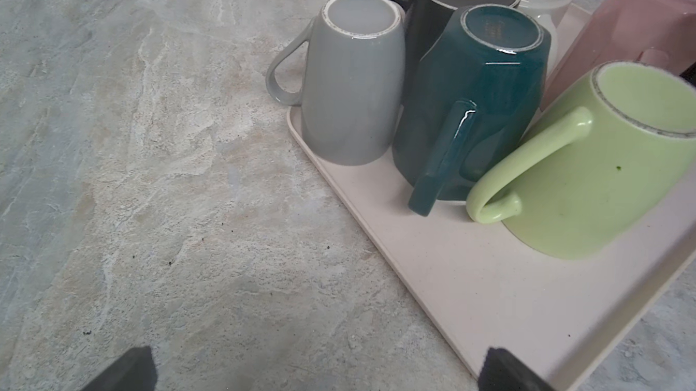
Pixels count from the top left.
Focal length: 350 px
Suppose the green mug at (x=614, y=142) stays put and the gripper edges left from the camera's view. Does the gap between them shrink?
No.

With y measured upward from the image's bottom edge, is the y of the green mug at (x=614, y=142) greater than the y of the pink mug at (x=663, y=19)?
No.

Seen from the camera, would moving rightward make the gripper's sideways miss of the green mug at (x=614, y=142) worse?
No.

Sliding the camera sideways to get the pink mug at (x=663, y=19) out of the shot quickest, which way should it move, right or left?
Left.

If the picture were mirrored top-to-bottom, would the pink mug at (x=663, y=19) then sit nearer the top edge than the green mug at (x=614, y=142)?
No.

